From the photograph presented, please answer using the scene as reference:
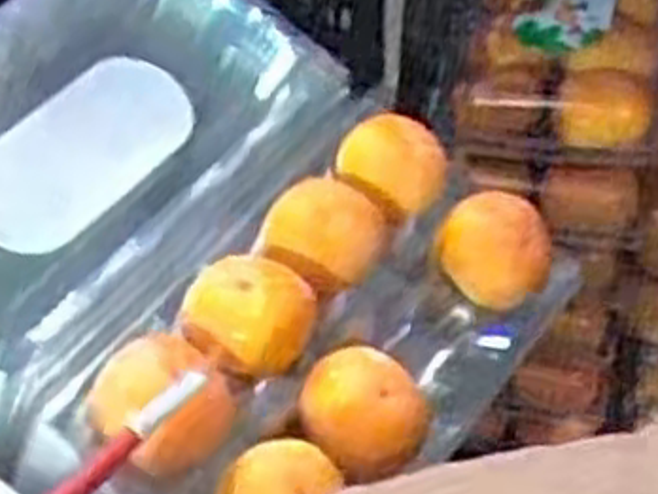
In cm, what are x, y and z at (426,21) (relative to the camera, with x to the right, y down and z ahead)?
(6.1, -14.4, 83.8)

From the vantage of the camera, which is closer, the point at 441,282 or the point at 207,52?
the point at 441,282

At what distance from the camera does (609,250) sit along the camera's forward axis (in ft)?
2.873

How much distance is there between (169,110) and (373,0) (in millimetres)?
632

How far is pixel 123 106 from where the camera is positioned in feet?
2.155

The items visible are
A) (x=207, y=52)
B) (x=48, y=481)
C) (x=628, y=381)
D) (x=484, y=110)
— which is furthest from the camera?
(x=628, y=381)

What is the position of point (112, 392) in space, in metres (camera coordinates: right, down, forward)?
(-0.085, 0.057, 0.502)

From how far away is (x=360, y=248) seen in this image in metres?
0.594

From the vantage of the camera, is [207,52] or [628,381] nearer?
[207,52]

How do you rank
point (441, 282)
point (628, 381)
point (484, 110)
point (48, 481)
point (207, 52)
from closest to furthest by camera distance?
point (48, 481)
point (441, 282)
point (207, 52)
point (484, 110)
point (628, 381)

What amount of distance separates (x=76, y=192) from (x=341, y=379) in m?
0.208

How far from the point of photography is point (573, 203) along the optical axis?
86.9 centimetres

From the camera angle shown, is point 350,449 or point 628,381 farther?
point 628,381

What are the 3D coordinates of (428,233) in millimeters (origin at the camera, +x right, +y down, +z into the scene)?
(46, -6, 619)

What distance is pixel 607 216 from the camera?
0.874 meters

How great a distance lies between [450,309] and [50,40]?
24.0 centimetres

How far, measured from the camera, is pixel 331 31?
4.542 ft

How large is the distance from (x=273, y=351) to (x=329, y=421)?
0.122ft

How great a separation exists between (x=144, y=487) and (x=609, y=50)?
0.503m

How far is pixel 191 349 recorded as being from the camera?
1.726 feet

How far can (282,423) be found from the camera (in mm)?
544

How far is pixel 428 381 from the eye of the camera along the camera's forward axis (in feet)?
2.080

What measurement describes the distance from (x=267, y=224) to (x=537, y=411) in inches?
18.53
